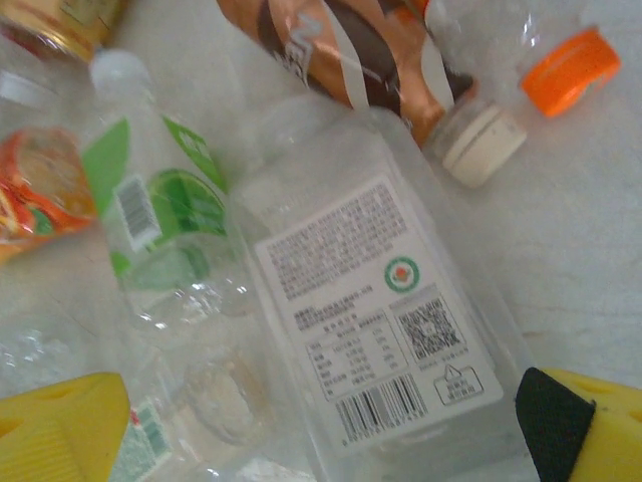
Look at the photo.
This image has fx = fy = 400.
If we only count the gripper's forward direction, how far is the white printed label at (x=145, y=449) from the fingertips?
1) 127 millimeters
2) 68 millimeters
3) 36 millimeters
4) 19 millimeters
3)

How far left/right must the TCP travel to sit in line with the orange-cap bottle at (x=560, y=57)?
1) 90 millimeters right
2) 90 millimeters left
1)

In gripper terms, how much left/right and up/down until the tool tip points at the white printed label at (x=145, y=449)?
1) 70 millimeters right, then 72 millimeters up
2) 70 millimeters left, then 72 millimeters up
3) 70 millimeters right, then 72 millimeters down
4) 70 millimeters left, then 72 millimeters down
4)

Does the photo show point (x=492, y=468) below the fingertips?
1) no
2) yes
2)

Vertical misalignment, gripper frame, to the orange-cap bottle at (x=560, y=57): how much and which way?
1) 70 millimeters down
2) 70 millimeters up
2)

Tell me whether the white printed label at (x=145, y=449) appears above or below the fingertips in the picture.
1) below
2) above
1)

